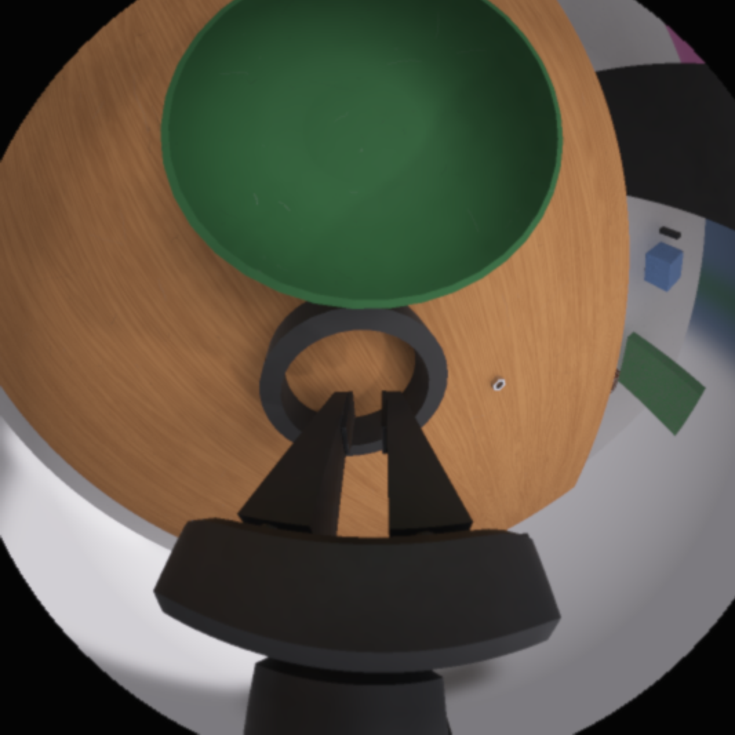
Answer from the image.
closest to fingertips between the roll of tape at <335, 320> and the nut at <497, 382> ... The roll of tape.
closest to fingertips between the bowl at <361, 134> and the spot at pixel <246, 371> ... The spot at pixel <246, 371>.
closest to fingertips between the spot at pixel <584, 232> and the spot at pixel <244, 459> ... The spot at pixel <244, 459>.
